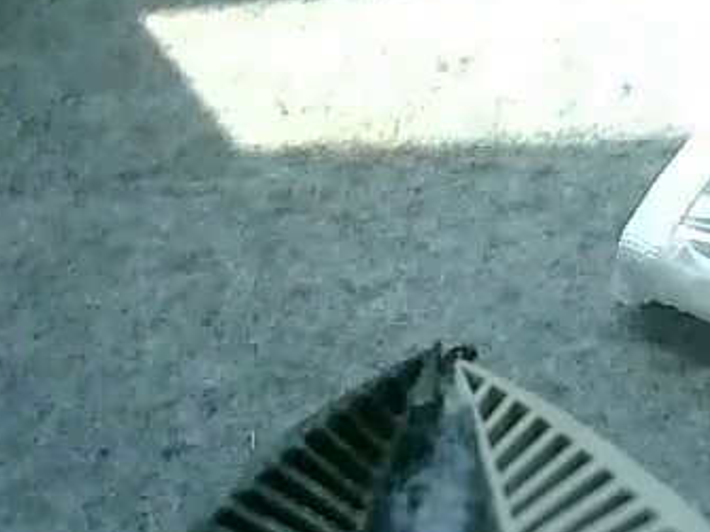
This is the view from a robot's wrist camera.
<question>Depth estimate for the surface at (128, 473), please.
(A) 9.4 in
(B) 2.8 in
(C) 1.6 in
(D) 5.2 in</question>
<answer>(A) 9.4 in</answer>
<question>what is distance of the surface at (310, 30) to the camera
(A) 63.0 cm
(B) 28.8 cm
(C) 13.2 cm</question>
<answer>(B) 28.8 cm</answer>
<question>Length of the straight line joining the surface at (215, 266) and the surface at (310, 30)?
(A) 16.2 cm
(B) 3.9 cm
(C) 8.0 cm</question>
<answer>(C) 8.0 cm</answer>
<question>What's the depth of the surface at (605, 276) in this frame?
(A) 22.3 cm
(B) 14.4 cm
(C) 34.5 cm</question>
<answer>(A) 22.3 cm</answer>
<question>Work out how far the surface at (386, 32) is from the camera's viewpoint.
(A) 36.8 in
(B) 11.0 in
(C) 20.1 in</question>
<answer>(B) 11.0 in</answer>
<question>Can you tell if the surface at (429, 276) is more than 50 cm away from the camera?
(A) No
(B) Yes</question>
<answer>(A) No</answer>
